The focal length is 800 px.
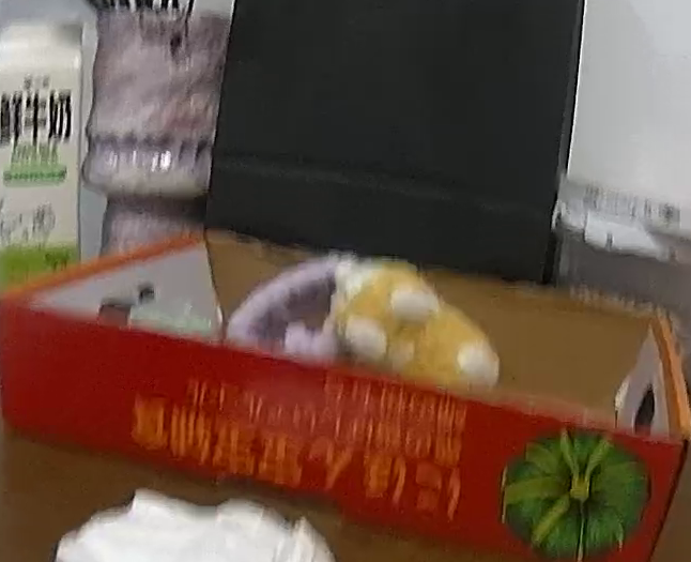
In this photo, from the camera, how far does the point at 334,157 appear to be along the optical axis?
562 millimetres

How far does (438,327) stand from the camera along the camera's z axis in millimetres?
423

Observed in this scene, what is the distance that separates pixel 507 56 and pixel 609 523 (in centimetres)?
32.4

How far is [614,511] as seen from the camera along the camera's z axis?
0.950 ft

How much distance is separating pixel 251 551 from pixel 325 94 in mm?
362

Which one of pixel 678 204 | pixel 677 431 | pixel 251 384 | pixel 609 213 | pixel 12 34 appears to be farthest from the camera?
pixel 12 34

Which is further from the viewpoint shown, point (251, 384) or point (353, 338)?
point (353, 338)

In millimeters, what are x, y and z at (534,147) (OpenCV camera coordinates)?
(121, -90, 507)

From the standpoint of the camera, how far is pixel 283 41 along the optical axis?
0.562 meters

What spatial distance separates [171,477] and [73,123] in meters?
0.357

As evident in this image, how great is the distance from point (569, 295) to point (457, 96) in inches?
5.96

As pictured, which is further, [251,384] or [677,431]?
[251,384]

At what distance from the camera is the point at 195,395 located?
340mm

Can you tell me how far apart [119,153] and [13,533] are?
36.8cm

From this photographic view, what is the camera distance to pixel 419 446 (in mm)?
312

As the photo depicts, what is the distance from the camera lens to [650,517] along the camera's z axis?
285mm

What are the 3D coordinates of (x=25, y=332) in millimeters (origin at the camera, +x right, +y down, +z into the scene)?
(-155, 20, 365)

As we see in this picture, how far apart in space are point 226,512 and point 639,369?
28.3 cm

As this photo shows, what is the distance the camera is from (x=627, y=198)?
49.9 centimetres

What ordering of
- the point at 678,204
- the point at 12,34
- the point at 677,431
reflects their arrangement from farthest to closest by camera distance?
the point at 12,34
the point at 678,204
the point at 677,431

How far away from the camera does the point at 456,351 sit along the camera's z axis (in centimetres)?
42.3

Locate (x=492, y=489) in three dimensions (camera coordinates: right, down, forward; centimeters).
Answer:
(5.9, 8.2, 30.5)

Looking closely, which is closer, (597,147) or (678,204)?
(678,204)
